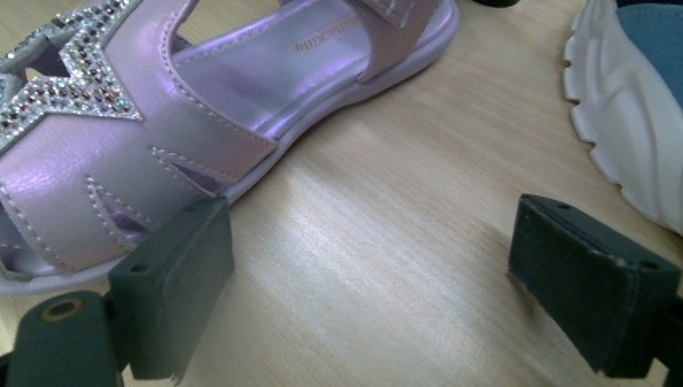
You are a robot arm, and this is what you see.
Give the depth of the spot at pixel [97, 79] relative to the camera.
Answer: Roughly 7.9 centimeters
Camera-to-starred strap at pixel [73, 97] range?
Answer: Roughly 7.8 centimeters
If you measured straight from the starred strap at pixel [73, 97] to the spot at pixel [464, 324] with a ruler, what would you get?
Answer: Roughly 11.1 centimeters
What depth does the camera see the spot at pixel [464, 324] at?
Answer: Roughly 9.4 centimeters
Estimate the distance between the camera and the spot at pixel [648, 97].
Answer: Roughly 10.2 centimeters
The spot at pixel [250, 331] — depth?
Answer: Roughly 9.4 centimeters
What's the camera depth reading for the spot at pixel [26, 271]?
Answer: Roughly 8.5 centimeters
